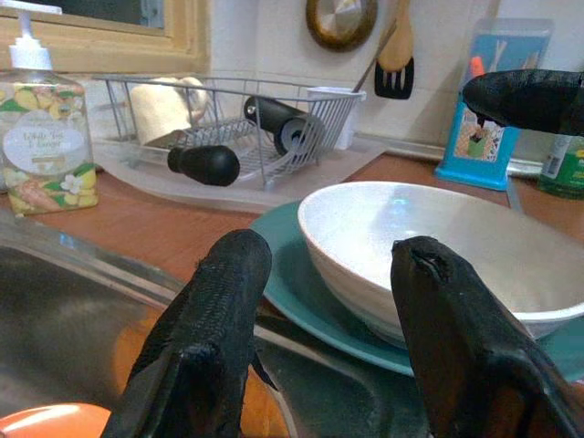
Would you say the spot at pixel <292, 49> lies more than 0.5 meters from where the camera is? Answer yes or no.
yes
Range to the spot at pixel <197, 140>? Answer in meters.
approximately 0.510 meters
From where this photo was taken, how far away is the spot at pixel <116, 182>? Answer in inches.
approximately 18.2 inches
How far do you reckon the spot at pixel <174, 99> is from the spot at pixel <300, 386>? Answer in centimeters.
approximately 41.4 centimeters
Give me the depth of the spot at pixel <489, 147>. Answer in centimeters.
approximately 58.1 centimeters
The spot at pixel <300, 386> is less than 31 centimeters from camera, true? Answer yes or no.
yes
